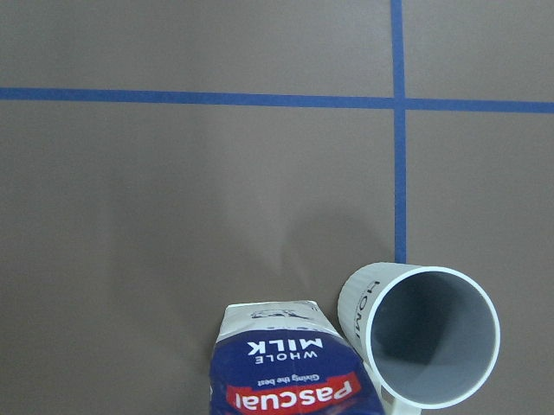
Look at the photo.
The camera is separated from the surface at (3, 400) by 311mm.
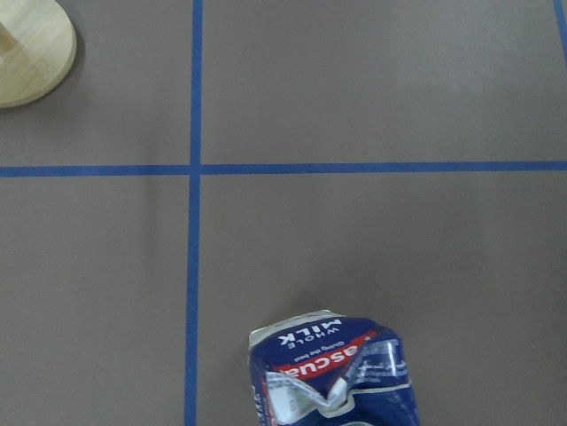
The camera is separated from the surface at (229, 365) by 353mm.
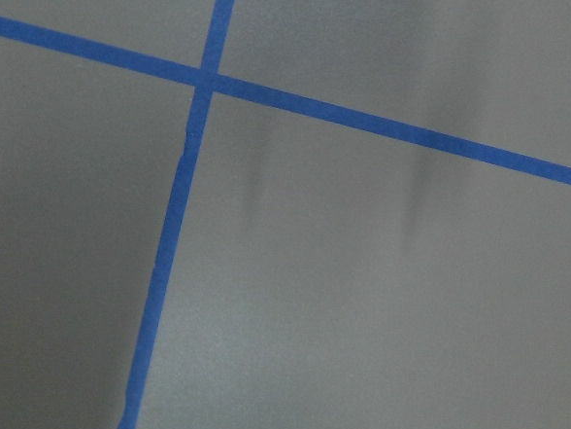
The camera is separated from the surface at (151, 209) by 255mm.
